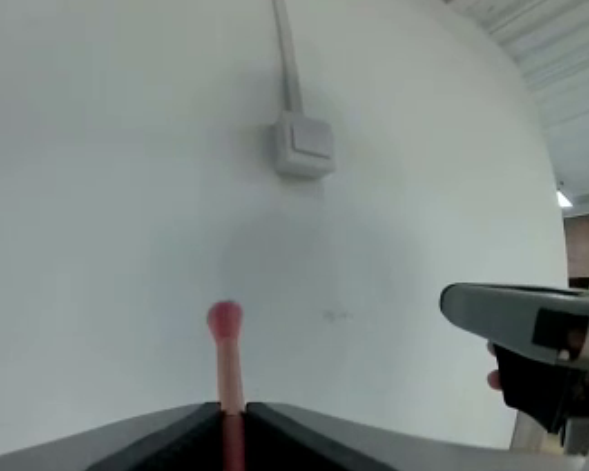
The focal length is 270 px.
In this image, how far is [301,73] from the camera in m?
0.482

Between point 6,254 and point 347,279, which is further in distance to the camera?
point 347,279

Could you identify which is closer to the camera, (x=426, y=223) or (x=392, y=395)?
(x=392, y=395)

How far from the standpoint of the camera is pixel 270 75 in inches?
17.58

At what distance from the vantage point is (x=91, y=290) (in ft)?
0.845

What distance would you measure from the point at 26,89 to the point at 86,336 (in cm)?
35.1

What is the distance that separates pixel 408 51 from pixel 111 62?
745 millimetres

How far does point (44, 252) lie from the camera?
0.771 feet

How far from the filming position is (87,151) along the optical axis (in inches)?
11.07

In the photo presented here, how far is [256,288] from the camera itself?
1.204 feet

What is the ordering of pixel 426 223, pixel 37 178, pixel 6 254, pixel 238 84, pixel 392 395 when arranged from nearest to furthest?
1. pixel 6 254
2. pixel 37 178
3. pixel 238 84
4. pixel 392 395
5. pixel 426 223

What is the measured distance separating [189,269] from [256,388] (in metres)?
0.193

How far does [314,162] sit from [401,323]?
0.337 m

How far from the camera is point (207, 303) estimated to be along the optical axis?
0.329 meters

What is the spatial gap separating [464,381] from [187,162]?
2.589ft

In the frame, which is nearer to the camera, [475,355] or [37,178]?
[37,178]

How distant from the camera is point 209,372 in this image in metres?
0.313

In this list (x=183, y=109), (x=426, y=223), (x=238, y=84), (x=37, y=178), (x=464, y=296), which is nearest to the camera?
(x=464, y=296)

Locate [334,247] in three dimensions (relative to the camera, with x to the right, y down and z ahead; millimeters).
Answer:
(64, 18, 448)

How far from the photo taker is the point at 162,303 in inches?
11.77

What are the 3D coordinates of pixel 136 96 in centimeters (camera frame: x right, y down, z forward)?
(-20.8, -20.3, 32.6)

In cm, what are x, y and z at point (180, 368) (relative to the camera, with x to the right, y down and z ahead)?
(-13.9, 16.7, 29.5)

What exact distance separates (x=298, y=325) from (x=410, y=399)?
32.5 cm
